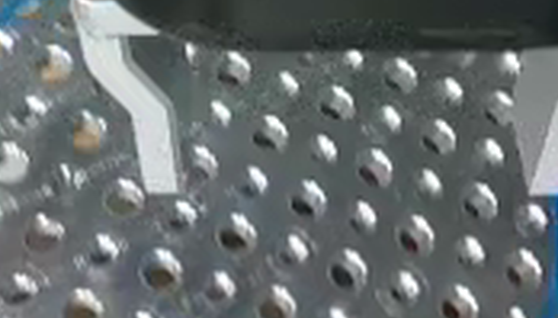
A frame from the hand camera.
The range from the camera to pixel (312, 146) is 24.7 centimeters.
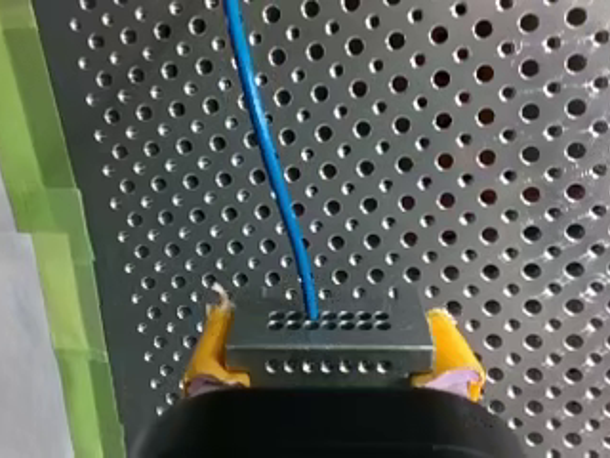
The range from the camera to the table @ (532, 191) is 28.5 centimeters.
